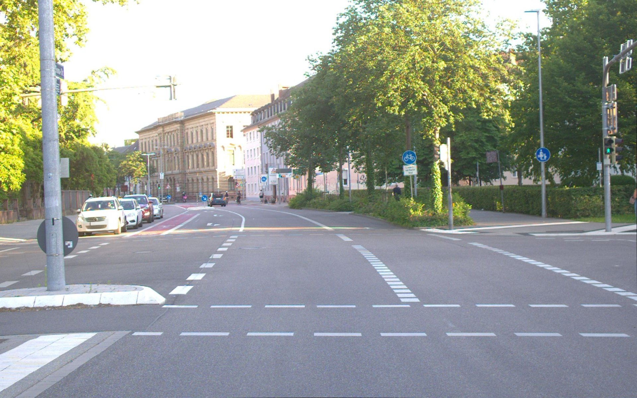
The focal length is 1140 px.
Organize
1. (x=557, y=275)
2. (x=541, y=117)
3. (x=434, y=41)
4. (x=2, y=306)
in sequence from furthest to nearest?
(x=541, y=117)
(x=434, y=41)
(x=557, y=275)
(x=2, y=306)

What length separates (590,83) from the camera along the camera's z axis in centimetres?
4586

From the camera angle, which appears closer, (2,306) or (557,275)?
(2,306)

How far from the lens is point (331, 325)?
43.2ft

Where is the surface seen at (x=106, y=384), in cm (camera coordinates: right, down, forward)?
(-167, 149, 902)

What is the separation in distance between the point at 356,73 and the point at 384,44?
1841 millimetres

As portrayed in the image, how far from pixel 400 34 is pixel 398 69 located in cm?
342

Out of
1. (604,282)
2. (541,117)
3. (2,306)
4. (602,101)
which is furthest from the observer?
(541,117)

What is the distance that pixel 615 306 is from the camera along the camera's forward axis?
1531 cm

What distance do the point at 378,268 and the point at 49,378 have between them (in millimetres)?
13552

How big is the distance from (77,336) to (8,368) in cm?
237

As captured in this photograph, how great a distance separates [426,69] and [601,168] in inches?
591

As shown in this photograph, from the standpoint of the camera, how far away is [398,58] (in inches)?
1660

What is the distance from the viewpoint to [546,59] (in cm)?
5454

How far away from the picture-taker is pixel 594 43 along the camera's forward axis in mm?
46798

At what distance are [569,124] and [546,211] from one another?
4.39 m

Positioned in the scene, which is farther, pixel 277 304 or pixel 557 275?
pixel 557 275

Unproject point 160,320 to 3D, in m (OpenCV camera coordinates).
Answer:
(-1.85, 1.49, 13.55)

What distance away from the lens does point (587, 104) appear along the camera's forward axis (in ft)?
149

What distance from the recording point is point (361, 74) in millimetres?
43255

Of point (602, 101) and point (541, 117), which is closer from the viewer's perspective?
point (602, 101)

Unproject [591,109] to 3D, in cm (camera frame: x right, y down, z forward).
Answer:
(1097, -340, 4534)

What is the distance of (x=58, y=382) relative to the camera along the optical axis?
9246 millimetres
